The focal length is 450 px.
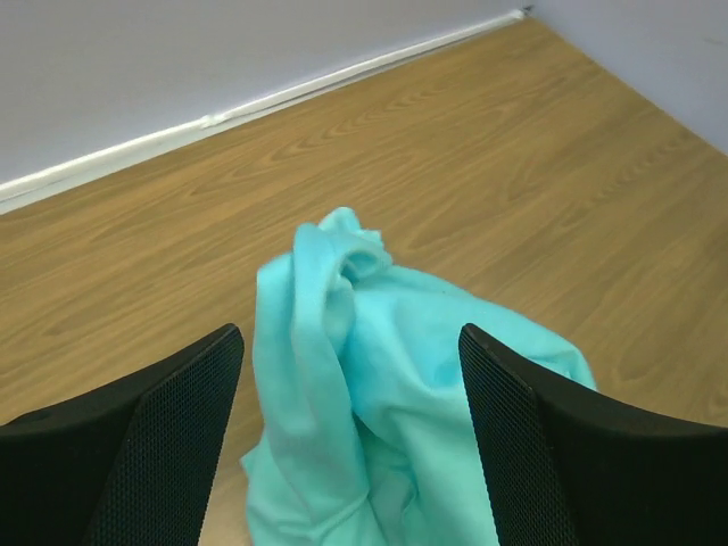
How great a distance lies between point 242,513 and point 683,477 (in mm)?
319

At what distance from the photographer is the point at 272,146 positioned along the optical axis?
486 millimetres

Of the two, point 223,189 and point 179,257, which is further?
point 223,189

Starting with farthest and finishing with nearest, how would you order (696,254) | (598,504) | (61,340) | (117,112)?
(696,254) → (117,112) → (61,340) → (598,504)

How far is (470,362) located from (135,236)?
0.373 m

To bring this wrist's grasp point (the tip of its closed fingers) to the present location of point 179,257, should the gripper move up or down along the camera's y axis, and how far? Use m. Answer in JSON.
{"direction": "up", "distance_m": 0.038}

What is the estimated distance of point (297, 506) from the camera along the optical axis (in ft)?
0.943

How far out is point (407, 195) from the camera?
0.470m

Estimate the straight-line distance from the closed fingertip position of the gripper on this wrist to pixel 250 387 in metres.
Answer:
0.230

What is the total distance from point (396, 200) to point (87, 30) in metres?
0.311

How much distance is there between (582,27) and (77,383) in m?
0.798

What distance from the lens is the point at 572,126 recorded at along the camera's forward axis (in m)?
0.559

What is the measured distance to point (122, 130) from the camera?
17.99 inches

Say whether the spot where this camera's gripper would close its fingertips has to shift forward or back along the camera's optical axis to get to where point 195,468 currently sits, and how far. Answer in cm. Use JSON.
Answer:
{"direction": "back", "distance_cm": 3.8}

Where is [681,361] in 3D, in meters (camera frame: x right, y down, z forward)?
(0.290, 0.076, 0.406)

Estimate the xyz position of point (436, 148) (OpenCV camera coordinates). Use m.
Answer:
(0.080, -0.149, 0.512)

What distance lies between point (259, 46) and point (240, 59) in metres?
0.026

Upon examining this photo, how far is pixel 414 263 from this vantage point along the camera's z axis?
428 millimetres

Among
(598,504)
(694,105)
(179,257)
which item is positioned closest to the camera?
(598,504)

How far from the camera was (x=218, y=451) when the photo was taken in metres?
0.128

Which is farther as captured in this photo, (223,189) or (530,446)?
(223,189)

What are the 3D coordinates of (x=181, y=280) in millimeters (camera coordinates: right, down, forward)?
(-164, 2, 392)

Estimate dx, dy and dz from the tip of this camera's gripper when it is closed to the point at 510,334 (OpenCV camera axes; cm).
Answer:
(10.1, 1.9, 14.5)

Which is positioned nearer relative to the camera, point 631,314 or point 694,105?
point 631,314

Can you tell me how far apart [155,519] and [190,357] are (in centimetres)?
3.6

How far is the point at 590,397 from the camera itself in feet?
0.280

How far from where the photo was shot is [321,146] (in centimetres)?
49.3
